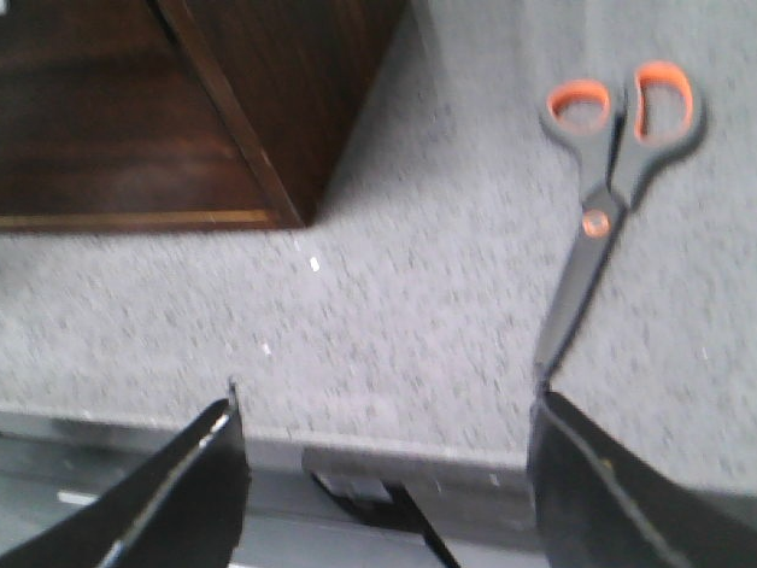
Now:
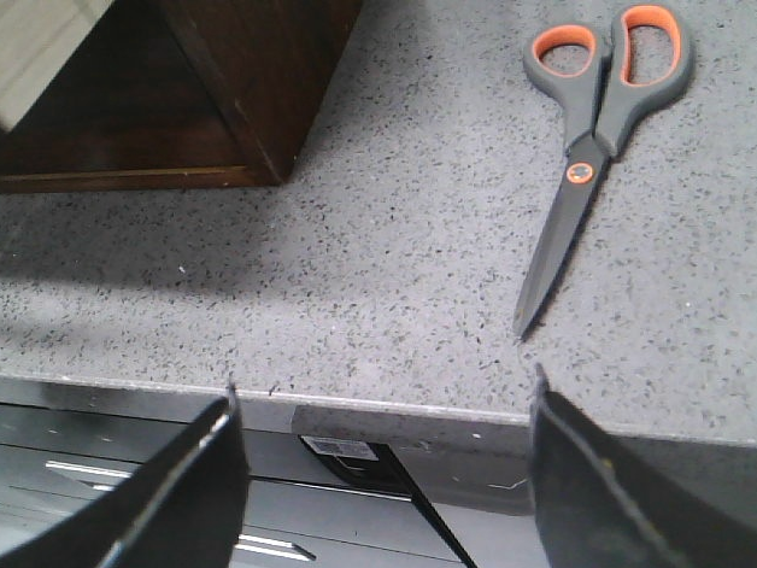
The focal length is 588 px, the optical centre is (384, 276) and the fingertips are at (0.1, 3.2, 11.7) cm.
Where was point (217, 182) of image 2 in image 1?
[241, 226]
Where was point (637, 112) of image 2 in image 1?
[650, 165]
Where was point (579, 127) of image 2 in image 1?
[594, 179]
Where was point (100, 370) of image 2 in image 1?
[122, 408]
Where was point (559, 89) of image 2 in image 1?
[574, 143]
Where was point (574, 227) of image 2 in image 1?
[590, 276]
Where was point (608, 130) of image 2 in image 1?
[622, 182]
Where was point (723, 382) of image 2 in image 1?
[741, 432]
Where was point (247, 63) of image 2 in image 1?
[273, 114]
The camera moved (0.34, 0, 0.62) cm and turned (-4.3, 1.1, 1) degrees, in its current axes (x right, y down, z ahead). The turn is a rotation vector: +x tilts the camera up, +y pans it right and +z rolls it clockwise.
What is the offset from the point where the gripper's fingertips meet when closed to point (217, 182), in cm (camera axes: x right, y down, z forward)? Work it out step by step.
Match in image 1: (241, 226)
Lens distortion: small
With the camera's turn undone = (241, 226) rotated by (4.3, -1.1, -1) degrees = (226, 183)
Disparity in x = 226 - 217 = 9 px, too small to triangulate
Depth by eye: about 31.9 cm
Right of the camera = (x - centre x) * depth / focal length = (217 - 384) * 31.9 / 588 = -9.1 cm
Down from the camera = (y - centre y) * depth / focal length = (182 - 276) * 31.9 / 588 = -5.1 cm
From the fingertips = (right, down, depth) - fingertips = (-9.1, -5.1, 31.9) - (0.1, 3.2, 11.7) = (-9.2, -8.3, 20.2) cm
Would the fingertips close on that exact spot? no
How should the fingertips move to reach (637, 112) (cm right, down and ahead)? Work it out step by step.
Match in image 1: (650, 165)
Lens distortion: small
With the camera's turn undone = (650, 165) rotated by (4.3, -1.1, -1) degrees = (639, 115)
Disparity in y = 115 - 112 = 3 px, too small to triangulate
Depth by eye: about 26.5 cm
Right of the camera = (x - centre x) * depth / focal length = (637 - 384) * 26.5 / 588 = 11.4 cm
Down from the camera = (y - centre y) * depth / focal length = (112 - 276) * 26.5 / 588 = -7.4 cm
From the fingertips = (right, down, depth) - fingertips = (11.4, -7.4, 26.5) - (0.1, 3.2, 11.7) = (11.3, -10.6, 14.8) cm
Would the fingertips close on that exact spot? no
